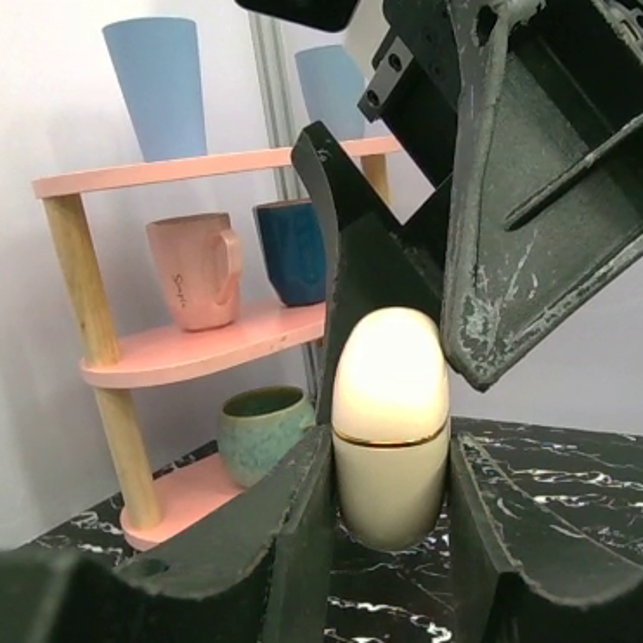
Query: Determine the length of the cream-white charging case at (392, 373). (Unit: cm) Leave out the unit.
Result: 4.8
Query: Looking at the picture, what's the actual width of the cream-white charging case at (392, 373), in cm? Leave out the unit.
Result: 2.2
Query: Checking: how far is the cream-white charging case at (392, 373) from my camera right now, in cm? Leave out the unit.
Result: 12.5
